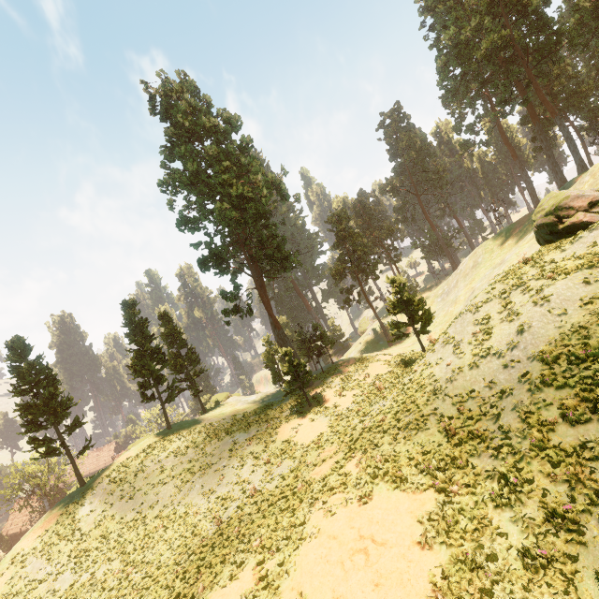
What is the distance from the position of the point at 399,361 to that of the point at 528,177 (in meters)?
45.2

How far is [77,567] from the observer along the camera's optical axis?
2239 centimetres

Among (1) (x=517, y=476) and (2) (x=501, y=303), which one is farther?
(2) (x=501, y=303)

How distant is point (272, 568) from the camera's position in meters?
11.9

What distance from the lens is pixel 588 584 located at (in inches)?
248

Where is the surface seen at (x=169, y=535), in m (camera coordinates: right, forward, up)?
(-9.12, 21.08, -16.63)

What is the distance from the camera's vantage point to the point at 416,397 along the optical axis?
16500mm

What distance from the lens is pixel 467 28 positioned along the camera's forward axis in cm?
3872

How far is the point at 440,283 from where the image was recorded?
6156 cm

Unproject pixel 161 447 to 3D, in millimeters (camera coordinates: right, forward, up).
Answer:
(-14584, 31641, -15672)

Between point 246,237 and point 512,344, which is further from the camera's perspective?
point 246,237

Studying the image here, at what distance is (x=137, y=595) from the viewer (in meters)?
16.2

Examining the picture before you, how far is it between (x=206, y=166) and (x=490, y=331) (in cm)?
3574

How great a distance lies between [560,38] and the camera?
114 ft

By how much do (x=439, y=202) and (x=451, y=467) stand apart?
219ft

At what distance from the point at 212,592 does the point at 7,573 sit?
78.3ft

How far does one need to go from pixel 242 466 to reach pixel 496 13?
61.7 m

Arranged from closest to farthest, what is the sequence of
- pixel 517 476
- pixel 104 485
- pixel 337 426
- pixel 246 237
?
pixel 517 476
pixel 337 426
pixel 104 485
pixel 246 237

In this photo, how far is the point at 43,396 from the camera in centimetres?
2941

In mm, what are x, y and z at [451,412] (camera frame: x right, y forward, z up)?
(7034, 13852, -5216)

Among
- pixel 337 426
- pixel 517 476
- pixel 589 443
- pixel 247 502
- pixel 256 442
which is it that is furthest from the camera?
pixel 256 442

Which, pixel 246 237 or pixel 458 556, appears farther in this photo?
pixel 246 237

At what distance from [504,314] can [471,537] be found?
1073 centimetres
